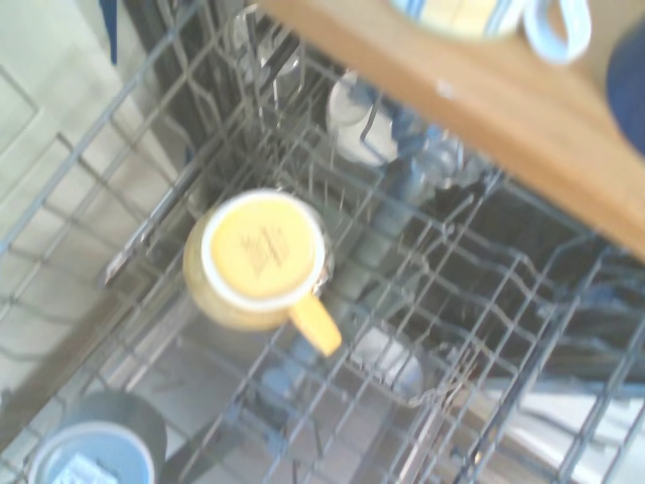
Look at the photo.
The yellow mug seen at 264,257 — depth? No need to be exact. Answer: 38 cm.
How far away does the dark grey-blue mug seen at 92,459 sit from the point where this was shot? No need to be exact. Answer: 38 cm.
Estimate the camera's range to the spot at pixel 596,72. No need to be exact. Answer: 25 cm.
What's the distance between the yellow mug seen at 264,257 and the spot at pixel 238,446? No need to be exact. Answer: 21 cm.
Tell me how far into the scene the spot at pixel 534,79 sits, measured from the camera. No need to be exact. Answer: 25 cm.
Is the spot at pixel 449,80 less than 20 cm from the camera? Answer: No.
